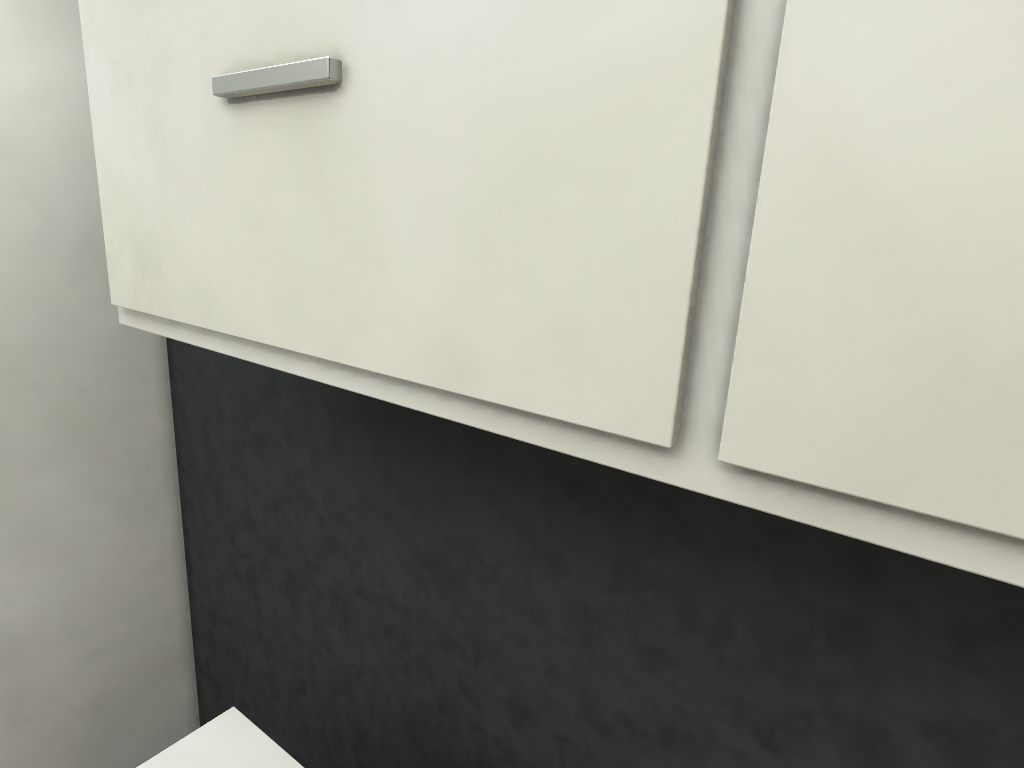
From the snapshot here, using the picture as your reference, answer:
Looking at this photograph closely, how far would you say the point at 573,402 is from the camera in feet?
1.399

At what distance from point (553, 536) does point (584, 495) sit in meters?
0.093

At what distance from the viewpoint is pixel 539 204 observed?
415 mm

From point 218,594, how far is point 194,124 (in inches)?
52.23

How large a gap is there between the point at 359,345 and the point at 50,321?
45.22 inches

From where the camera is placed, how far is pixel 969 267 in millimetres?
285

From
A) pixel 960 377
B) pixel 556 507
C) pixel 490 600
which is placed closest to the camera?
pixel 960 377

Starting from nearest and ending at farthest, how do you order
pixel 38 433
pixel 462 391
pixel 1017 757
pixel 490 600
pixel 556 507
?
pixel 462 391 → pixel 1017 757 → pixel 556 507 → pixel 490 600 → pixel 38 433

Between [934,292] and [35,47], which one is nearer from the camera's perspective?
[934,292]

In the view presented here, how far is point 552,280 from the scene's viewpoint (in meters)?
0.420

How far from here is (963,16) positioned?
10.68 inches

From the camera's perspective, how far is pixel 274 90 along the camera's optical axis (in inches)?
21.73

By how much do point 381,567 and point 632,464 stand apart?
33.95 inches

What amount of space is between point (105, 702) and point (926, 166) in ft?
6.591

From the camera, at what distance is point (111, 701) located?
1.565 metres

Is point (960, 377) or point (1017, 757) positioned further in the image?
point (1017, 757)

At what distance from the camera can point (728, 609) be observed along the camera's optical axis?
0.760m

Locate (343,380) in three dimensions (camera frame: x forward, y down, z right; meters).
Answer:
(0.593, -0.003, -0.167)

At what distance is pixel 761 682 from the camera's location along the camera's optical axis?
2.465ft

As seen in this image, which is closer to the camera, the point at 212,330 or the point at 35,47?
the point at 212,330

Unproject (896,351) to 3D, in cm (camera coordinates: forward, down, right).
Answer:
(30.8, -1.7, 19.8)

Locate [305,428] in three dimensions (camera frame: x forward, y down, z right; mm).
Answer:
(1226, 91, -423)

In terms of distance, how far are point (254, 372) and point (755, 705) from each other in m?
1.110
